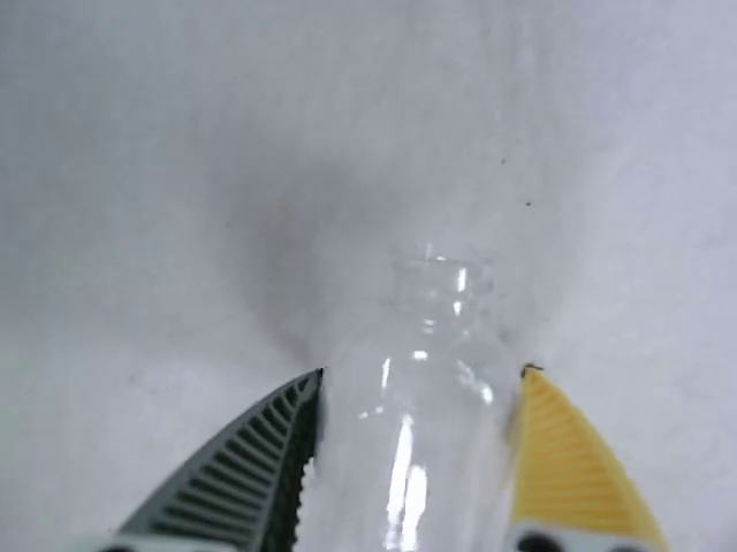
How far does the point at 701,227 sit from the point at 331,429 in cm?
10.0

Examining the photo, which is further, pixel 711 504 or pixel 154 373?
pixel 711 504

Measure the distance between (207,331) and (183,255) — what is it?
0.063 ft

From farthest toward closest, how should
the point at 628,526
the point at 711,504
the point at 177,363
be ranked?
the point at 711,504 > the point at 177,363 > the point at 628,526

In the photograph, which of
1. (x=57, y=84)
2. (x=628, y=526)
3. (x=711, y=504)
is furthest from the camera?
(x=711, y=504)

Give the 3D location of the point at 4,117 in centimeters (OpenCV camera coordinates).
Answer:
(-7.3, -3.2, 10.4)

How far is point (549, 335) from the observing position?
131 mm

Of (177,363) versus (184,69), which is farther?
(177,363)

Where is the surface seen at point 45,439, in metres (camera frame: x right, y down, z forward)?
(-0.080, 0.040, 0.129)

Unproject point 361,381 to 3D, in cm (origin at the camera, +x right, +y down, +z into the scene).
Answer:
(-0.2, 2.4, 12.0)

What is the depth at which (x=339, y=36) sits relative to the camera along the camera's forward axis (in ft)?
0.341

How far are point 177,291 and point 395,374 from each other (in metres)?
0.053

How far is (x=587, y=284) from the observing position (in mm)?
127

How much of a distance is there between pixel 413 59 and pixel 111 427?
4.41 inches

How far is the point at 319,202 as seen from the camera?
0.378 feet

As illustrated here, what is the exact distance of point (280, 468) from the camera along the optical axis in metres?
0.090

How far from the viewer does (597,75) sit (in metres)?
0.111

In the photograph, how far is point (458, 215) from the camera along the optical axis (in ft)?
0.390

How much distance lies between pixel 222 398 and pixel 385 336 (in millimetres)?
44

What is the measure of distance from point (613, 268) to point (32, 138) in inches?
5.19

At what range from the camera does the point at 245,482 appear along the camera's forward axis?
0.084m

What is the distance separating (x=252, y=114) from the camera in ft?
0.354

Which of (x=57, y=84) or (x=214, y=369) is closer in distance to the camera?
(x=57, y=84)
